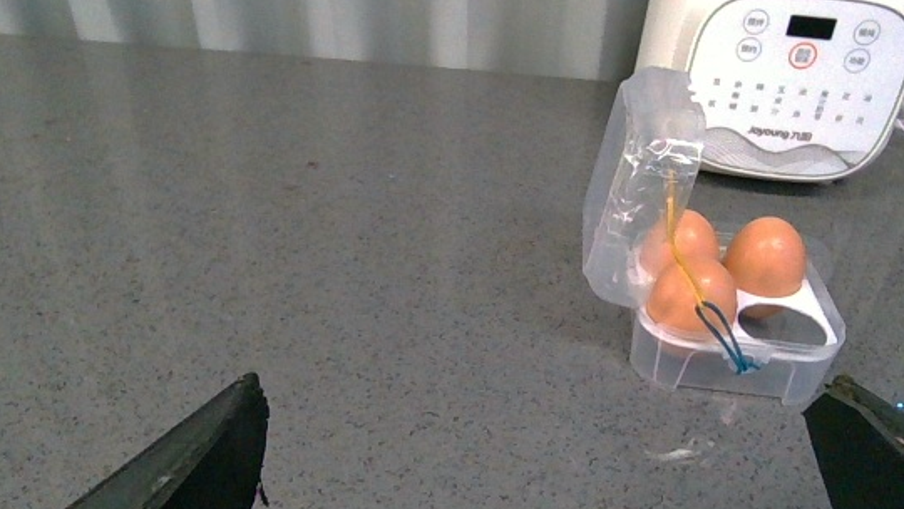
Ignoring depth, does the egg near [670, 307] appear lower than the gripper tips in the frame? no
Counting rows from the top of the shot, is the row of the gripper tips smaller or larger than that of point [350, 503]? smaller
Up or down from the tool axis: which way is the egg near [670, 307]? down
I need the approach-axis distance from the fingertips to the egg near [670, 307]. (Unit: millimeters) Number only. 187
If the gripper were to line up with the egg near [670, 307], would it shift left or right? right
